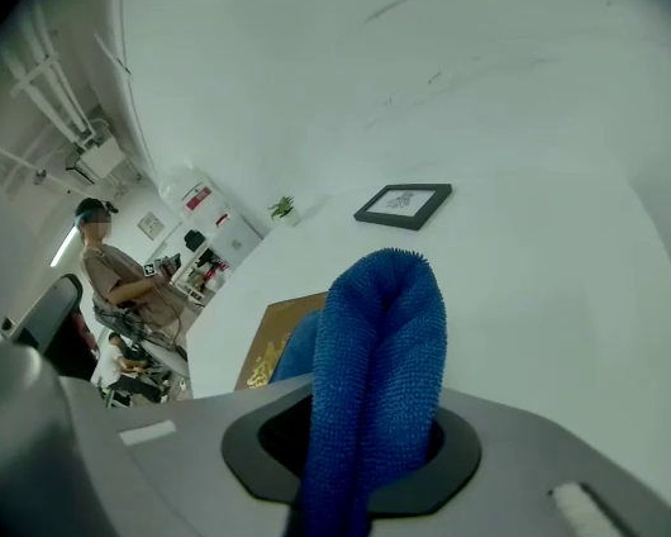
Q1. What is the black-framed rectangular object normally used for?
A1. Displaying a picture

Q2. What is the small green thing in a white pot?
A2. It is a small potted plant.

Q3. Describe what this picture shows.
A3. A gripper holds a folded blue cloth in front of a white surface with a framed picture, a small potted plant and a brown and gold item, while people sit in the room in the background.

Q4. what is distance of the folded cloth at pixel (375, 345) to the camera
(in centimetres) A rough figure will do. Leave out the unit.
A4. 7

